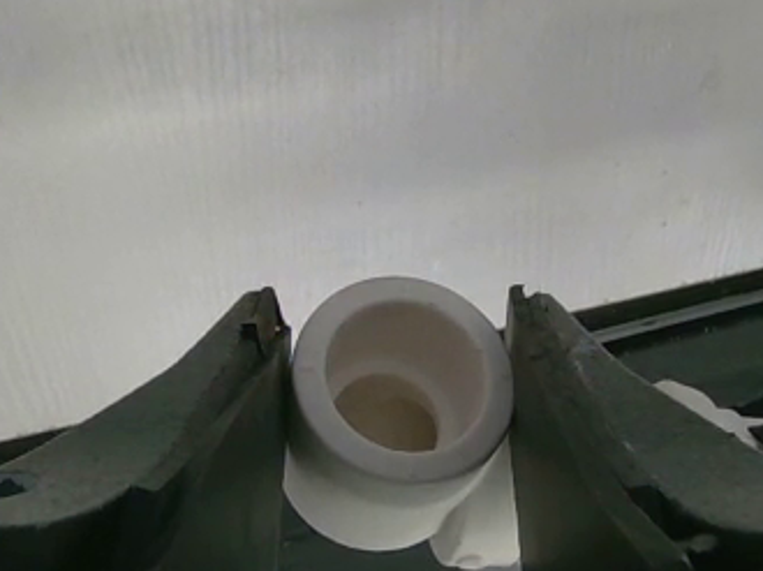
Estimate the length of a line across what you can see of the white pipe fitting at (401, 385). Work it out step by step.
Physical size ~ 4.2 cm
Edge pixels: (401, 278), (401, 549)
Size in pixels = 549 - 278 = 271 px
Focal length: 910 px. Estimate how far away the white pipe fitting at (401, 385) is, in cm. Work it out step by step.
Distance = focal length * physical size / size in pixels = 910 * 4.2 / 271 = 14.1 cm
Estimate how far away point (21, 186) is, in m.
0.313
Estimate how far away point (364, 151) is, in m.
0.355
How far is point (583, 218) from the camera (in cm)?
41.5
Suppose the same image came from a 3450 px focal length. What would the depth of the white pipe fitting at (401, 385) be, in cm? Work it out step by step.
Distance = focal length * physical size / size in pixels = 3450 * 4.2 / 271 = 53.5 cm
